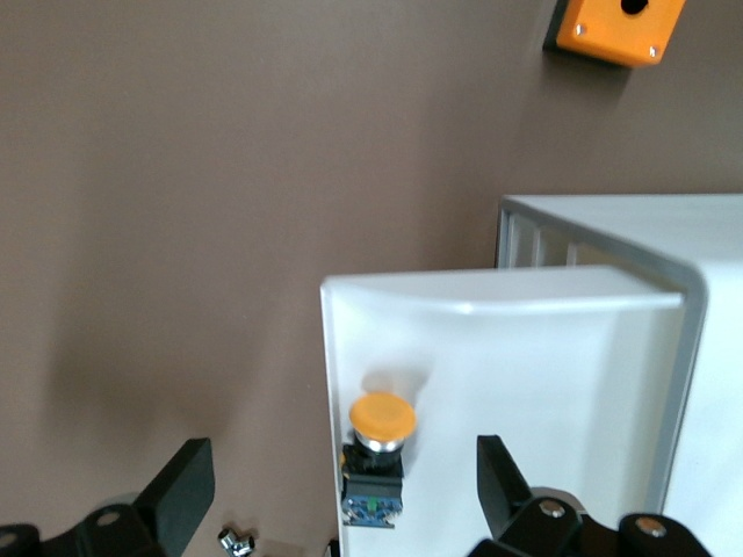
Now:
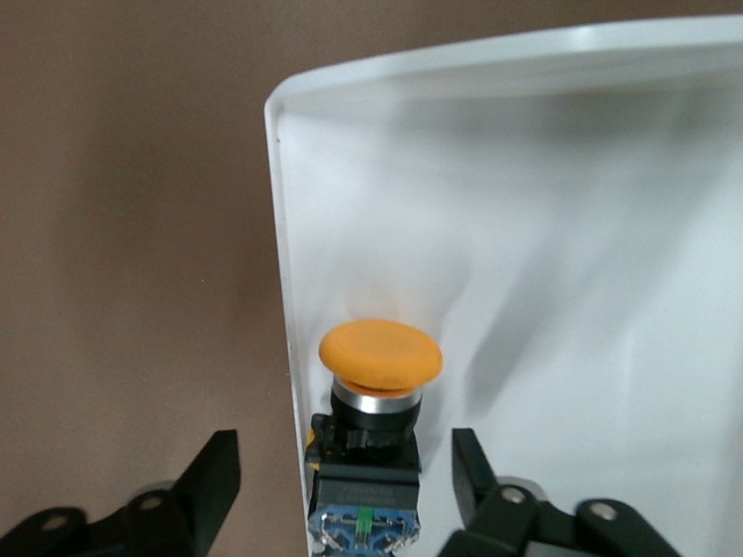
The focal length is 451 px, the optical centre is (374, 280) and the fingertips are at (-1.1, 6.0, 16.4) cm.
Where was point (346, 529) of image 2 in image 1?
[362, 508]
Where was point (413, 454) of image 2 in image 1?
[399, 468]
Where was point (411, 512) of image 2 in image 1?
[398, 499]
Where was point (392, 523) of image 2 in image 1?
[387, 505]
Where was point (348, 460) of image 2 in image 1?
[364, 473]
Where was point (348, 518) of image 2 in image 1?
[363, 502]
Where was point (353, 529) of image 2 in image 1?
[366, 508]
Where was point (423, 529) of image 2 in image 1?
[404, 509]
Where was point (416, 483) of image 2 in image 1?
[400, 484]
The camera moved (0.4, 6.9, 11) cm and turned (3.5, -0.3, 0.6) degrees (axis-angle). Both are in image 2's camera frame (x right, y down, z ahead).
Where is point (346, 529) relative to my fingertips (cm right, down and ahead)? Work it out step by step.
Match in image 1: (362, 508)
Lens distortion: small, but the parallax is too slight for a reliable depth
Depth ≈ 14.6 cm
Right of the camera = (x − centre x) × depth / focal length = (346 − 374) × 14.6 / 451 = -0.9 cm
Down from the camera = (y − centre y) × depth / focal length = (529 − 280) × 14.6 / 451 = 8.1 cm
Offset = (right, down, depth) − fingertips = (-0.9, 8.1, 14.6) − (-1.1, 6.0, 16.4) = (0.2, 2.1, -1.8) cm
Is that point where the fingertips would close? no
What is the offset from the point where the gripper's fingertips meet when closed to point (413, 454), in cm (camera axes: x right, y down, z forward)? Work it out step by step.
Match in image 1: (399, 468)
Lens distortion: small
Without the rotation = (399, 468) rotated by (-3.5, 0.3, -0.6) degrees = (404, 501)
Shift in y = 501 − 454 = 47 px
Pixels from centre = 501 − 280 = 221 px
Depth = (focal length × move down − pixels from centre × move ahead) / shift = (451 × 6.9 − 221 × 11) / 47 = (3111.9 − 2431) / 47 = 680.9 / 47 = 14.5 cm
Right of the camera = (x − centre x) × depth / focal length = (413 − 374) × 14.5 / 451 = 1.3 cm
Down from the camera = (y − centre y) × depth / focal length = (454 − 280) × 14.5 / 451 = 5.6 cm
Offset = (right, down, depth) − fingertips = (1.3, 5.6, 14.5) − (-1.1, 6.0, 16.4) = (2.4, -0.4, -1.9) cm
Is that point where the fingertips would close? maybe
